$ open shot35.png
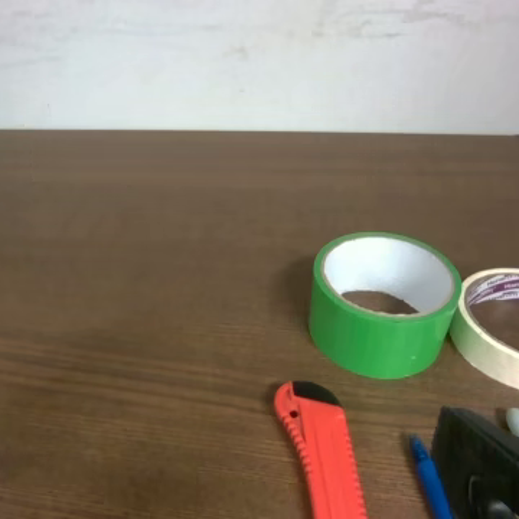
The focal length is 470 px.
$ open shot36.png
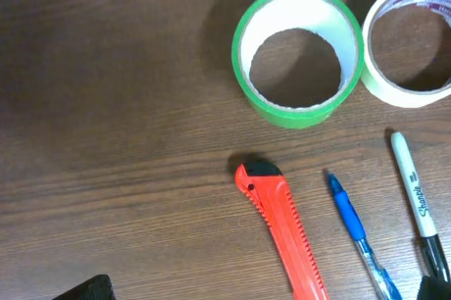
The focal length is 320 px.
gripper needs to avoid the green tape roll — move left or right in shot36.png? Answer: Left.
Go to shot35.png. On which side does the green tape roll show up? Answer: Right.
